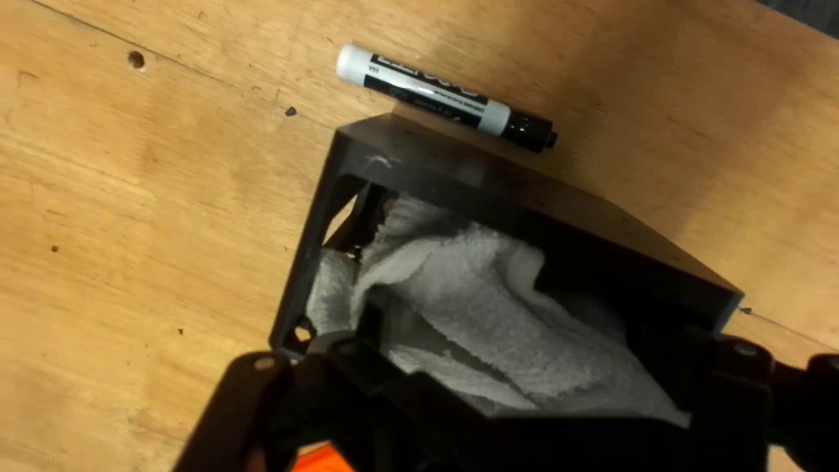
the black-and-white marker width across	1.6 cm
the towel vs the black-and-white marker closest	the towel
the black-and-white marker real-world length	12.0 cm
